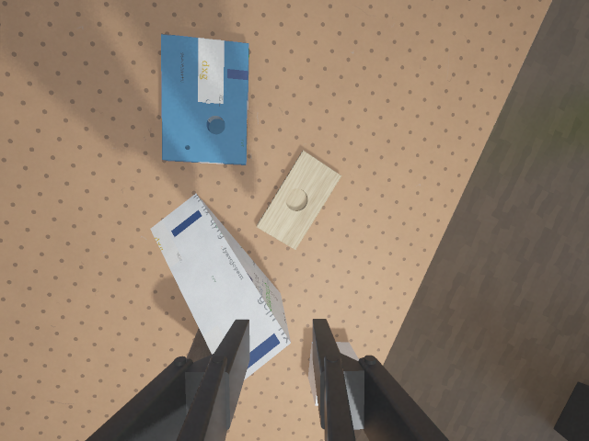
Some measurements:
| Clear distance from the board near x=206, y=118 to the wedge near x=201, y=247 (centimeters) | 2.8 cm |
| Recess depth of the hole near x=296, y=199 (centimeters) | 0.6 cm |
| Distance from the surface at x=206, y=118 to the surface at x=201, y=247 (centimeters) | 11.1 cm |
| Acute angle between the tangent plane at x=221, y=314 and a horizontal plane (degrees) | 35° |
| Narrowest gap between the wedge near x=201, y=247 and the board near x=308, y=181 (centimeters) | 2.4 cm |
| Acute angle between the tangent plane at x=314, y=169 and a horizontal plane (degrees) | 0° |
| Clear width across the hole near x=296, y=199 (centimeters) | 2.2 cm |
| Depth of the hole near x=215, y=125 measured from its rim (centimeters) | 1.2 cm |
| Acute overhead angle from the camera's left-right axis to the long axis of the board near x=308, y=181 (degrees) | 58° |
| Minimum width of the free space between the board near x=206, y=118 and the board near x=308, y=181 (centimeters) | 3.8 cm |
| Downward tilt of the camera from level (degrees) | 80° |
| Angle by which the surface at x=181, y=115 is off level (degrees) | 0° |
